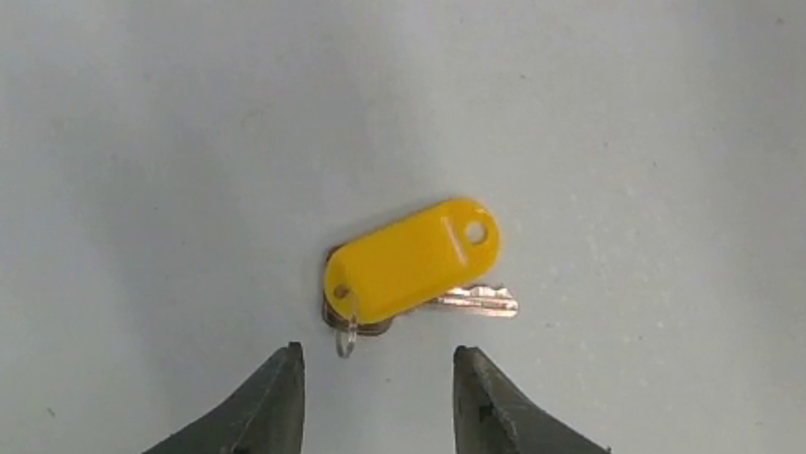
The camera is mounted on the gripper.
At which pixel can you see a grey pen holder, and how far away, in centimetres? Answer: Can't see any grey pen holder.
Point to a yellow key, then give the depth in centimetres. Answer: (414, 263), 18.3 cm
